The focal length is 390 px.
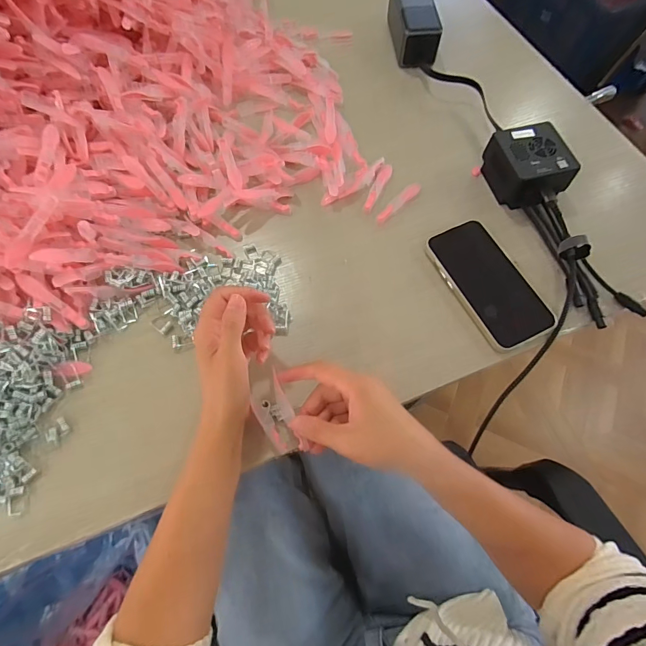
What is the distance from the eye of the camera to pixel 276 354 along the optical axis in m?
0.385

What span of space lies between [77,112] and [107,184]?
9.1 cm

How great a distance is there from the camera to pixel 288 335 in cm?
39.5

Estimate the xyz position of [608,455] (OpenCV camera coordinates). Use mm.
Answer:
(791, 366, 1081)

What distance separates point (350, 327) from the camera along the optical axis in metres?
0.397

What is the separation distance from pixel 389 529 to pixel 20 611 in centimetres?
73.3

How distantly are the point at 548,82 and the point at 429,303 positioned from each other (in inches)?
16.16

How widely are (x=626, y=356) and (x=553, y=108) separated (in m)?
0.897

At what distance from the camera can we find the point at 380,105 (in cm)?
53.7

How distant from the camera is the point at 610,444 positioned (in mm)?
1090

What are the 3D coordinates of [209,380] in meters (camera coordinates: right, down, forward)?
(-0.090, 0.046, 0.310)

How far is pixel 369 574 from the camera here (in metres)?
0.448

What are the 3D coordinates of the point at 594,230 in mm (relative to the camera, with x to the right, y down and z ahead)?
(383, -130, 549)

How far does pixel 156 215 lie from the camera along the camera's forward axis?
0.435 meters

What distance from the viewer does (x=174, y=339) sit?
1.274 ft

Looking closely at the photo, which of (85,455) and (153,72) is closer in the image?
(85,455)

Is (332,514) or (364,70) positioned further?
(364,70)

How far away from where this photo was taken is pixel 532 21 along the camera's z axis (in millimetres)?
1391

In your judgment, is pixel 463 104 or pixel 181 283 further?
pixel 463 104

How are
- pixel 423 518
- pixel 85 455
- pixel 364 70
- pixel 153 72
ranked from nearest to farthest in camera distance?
1. pixel 85 455
2. pixel 423 518
3. pixel 153 72
4. pixel 364 70

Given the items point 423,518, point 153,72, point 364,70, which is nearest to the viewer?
point 423,518

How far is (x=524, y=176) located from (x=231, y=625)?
1.827 feet

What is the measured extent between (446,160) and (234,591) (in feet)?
1.761
